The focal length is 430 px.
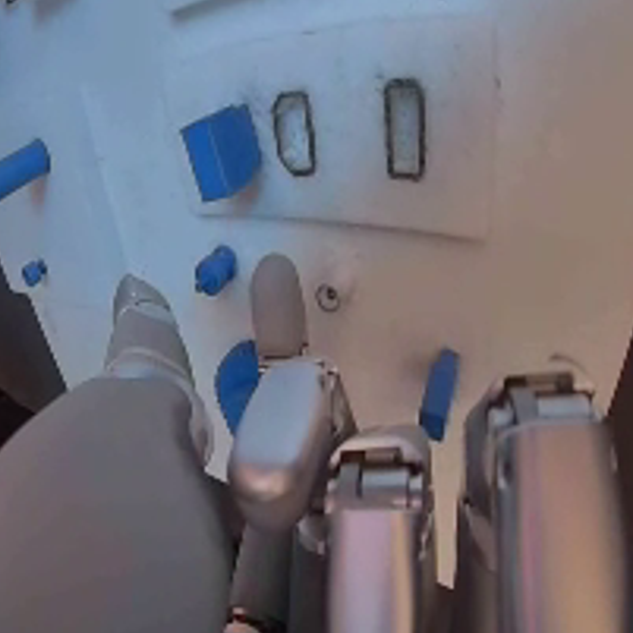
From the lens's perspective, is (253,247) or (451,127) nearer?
(451,127)

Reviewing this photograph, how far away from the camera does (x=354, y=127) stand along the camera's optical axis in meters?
0.13

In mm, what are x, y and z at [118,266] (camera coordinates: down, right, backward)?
(-25, -108, -220)

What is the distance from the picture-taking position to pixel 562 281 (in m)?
0.13

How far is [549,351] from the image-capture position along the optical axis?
141 mm

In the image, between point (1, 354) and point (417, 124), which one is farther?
point (1, 354)

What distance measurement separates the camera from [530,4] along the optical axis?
0.10m

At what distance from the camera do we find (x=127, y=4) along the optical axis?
150mm

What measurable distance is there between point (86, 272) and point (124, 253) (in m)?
0.03

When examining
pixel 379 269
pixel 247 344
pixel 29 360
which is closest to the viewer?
pixel 379 269

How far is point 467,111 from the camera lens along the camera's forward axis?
0.12 m

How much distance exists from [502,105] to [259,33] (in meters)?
0.08

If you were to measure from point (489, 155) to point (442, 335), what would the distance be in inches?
2.24

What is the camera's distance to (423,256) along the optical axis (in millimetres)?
150

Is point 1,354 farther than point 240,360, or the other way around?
point 1,354

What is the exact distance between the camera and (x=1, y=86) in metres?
0.20

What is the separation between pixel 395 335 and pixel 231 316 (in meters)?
0.08

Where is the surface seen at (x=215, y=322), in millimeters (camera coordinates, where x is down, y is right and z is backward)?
(2, -50, -212)

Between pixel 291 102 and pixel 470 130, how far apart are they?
57mm

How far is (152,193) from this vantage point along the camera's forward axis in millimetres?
191

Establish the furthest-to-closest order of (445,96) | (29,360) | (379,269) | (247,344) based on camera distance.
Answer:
(29,360), (247,344), (379,269), (445,96)

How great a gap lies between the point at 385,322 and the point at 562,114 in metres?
0.09

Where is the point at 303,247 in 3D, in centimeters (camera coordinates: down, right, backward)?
(-2.2, -0.5, -17.0)
